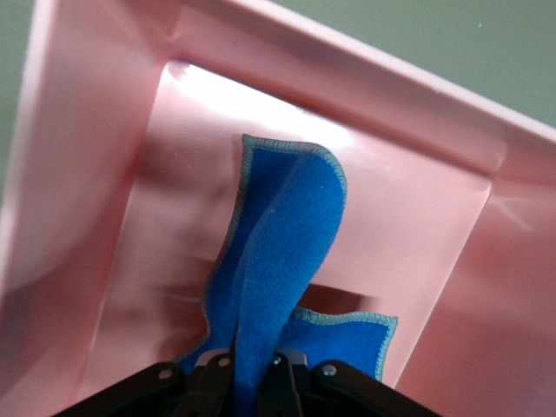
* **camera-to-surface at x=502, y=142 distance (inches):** 5.3
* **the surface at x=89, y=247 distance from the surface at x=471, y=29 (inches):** 9.6
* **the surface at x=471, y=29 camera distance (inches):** 7.7
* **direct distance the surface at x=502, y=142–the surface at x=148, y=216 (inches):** 7.2
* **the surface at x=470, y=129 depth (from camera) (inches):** 5.2
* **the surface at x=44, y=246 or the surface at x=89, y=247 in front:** surface at x=44, y=246
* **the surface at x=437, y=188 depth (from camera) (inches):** 8.6
